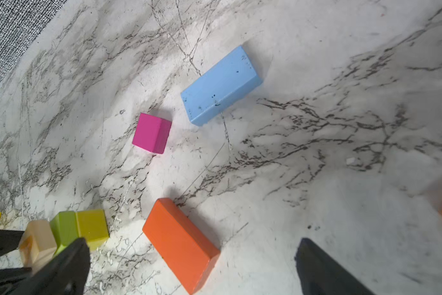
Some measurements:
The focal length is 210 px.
What does the magenta cube @ (152, 132) measure across?
Approx. 1.3 inches

How wide do my fingers need to spread to hold the blue slab @ (221, 85)?
Approx. 1.2 inches

How big is the blue slab @ (221, 85) along its longest side?
Approx. 2.3 inches

Of the orange slab @ (181, 244) and the magenta cube @ (152, 132), which one is farther from the camera?
The magenta cube

